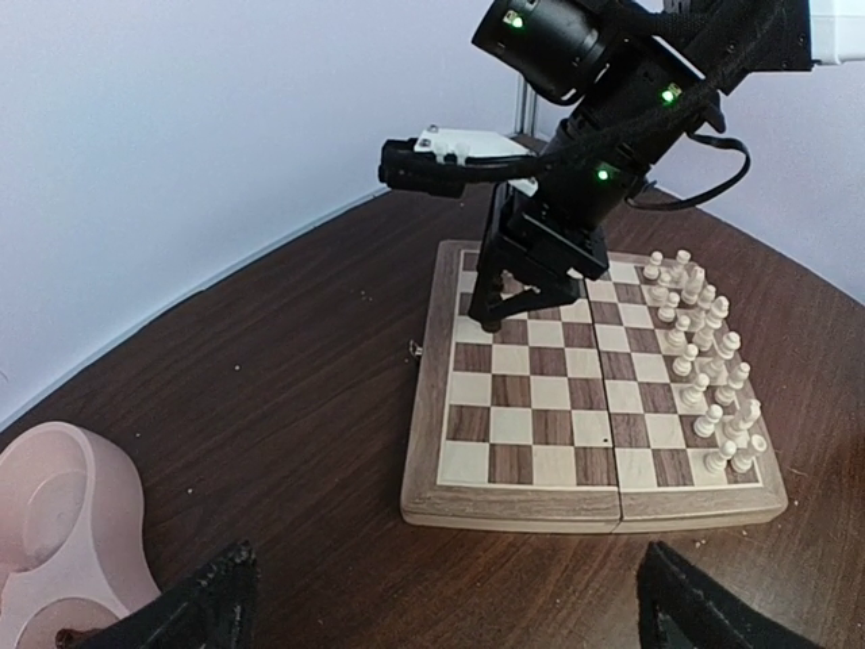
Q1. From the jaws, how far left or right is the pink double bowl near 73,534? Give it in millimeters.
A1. 249 mm left or so.

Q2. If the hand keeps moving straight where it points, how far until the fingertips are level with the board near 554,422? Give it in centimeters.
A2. About 20.0 cm.

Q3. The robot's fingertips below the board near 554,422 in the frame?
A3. Yes.

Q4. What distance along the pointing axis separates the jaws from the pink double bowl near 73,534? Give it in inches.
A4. Roughly 3.0 in ahead of the tips.

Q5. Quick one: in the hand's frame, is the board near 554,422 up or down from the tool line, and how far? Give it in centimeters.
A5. The gripper should go 9.8 cm down.

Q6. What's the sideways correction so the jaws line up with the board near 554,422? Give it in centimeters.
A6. Should be 7.5 cm right.

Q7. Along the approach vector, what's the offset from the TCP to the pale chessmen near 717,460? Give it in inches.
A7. The pale chessmen near 717,460 is 6.2 in ahead.

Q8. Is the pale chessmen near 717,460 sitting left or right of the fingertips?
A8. My answer: right.

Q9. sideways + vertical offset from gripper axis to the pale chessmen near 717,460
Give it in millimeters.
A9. You'd move 192 mm right and 108 mm down.

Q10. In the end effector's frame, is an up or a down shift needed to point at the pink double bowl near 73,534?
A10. Go down.

